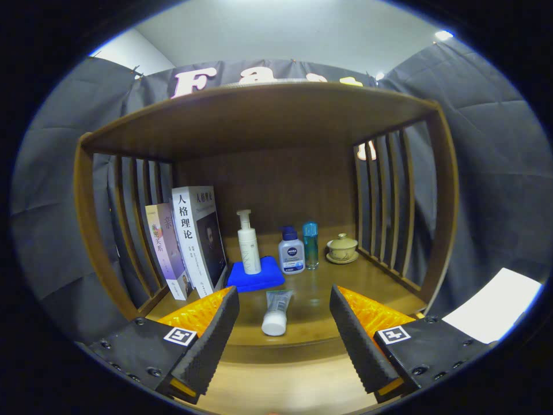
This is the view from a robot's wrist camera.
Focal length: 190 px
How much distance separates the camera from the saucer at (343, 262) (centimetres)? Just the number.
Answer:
44.7
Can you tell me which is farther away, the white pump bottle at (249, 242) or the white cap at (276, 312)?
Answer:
white pump bottle
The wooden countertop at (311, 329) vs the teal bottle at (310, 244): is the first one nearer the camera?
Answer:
yes
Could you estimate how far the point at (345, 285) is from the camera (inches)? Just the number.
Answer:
13.9
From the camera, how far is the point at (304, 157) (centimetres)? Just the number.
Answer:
50.9
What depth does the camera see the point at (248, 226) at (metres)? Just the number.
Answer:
0.430
